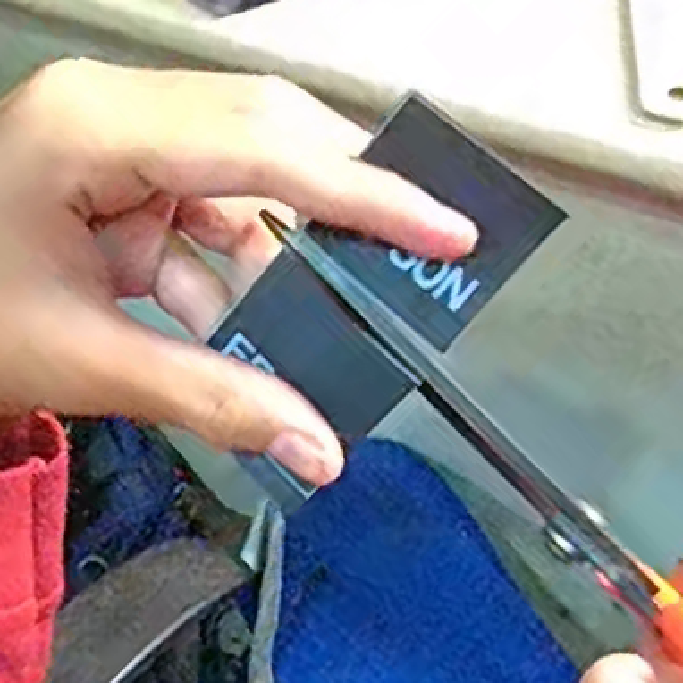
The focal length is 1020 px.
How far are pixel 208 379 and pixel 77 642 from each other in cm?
30.3

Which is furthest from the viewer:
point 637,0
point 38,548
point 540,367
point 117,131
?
point 540,367

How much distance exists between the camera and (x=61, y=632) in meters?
0.465

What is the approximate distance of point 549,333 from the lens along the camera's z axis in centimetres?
52.9

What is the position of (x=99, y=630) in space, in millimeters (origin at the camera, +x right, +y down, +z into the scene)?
(-112, 133, 472)

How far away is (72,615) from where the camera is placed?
468mm

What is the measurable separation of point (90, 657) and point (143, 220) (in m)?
0.301

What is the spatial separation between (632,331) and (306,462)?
329mm

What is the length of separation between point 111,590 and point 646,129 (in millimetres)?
312

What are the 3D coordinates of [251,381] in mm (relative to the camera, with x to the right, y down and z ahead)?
(-19, 8, 210)

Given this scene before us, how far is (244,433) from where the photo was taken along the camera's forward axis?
212 mm

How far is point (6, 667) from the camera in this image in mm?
304

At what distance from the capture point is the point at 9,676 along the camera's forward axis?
30.6 cm

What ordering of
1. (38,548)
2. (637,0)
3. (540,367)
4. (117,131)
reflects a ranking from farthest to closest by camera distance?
(540,367), (637,0), (38,548), (117,131)

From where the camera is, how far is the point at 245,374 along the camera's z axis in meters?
0.210

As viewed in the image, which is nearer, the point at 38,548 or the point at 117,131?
the point at 117,131

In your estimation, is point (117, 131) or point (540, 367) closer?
point (117, 131)

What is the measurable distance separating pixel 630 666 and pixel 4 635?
0.182 m

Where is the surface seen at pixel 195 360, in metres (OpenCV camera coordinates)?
(-0.030, 0.004, 0.209)

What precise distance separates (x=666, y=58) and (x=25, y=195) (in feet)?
0.946

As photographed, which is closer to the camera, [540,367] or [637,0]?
[637,0]

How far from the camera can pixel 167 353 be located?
8.18 inches

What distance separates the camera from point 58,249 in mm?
200
